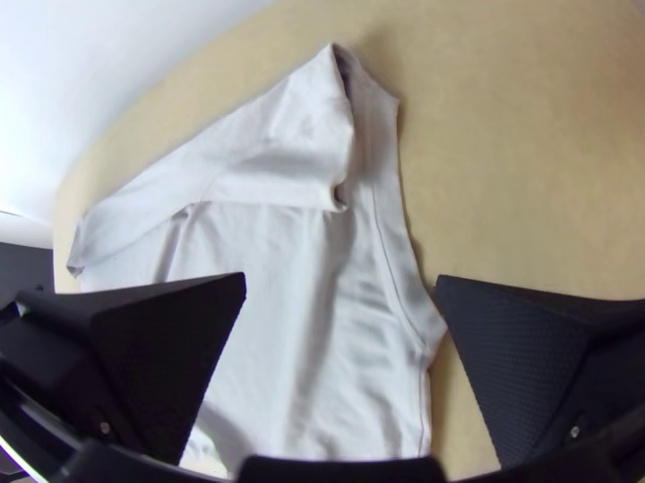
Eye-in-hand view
distance from camera to the spot at (434, 251)? (Unit: metres)
Maybe 0.204m.

From this vantage point, how far off is the spot at (332, 109)? (Unit: metres)
Roughly 0.232m.

Is it the case that the spot at (179, 19) lies farther from the camera than the spot at (432, 348)? Write 1 for yes and 0 for no.
1

